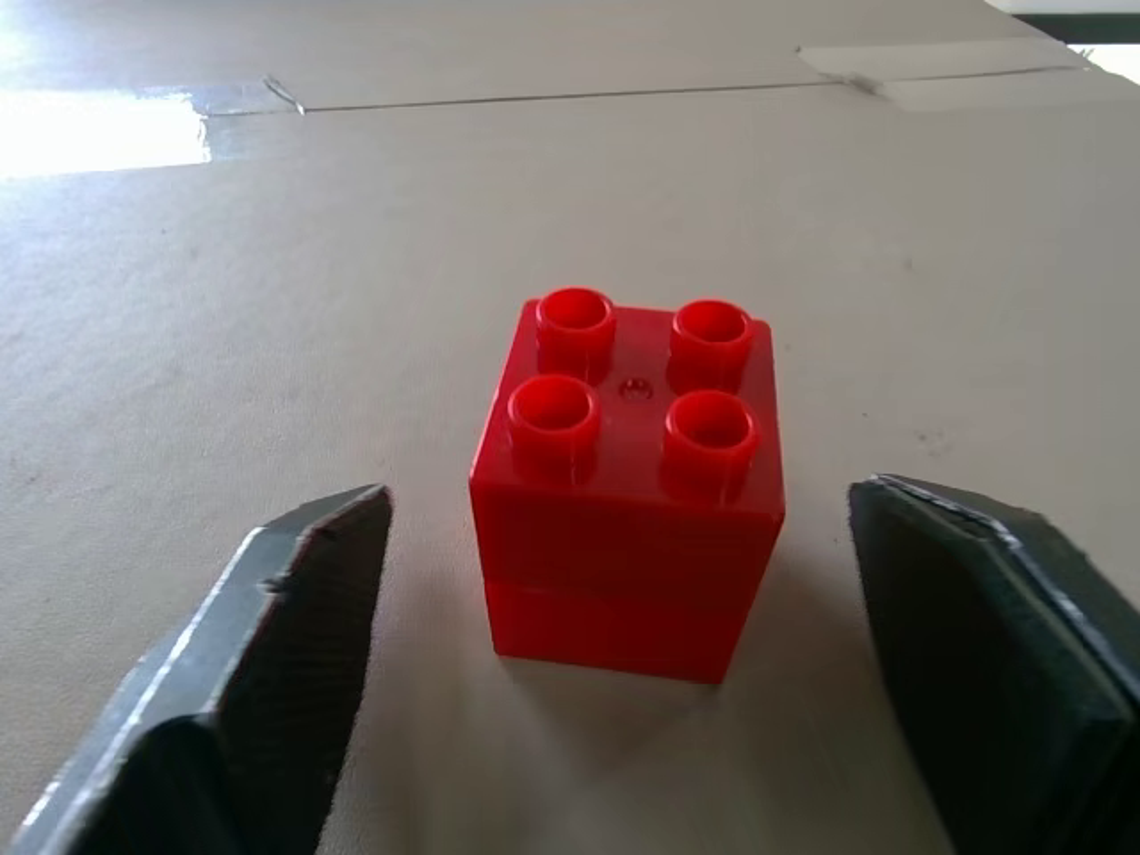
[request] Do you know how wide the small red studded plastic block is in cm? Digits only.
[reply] 3.1
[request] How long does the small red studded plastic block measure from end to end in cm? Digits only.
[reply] 4.7
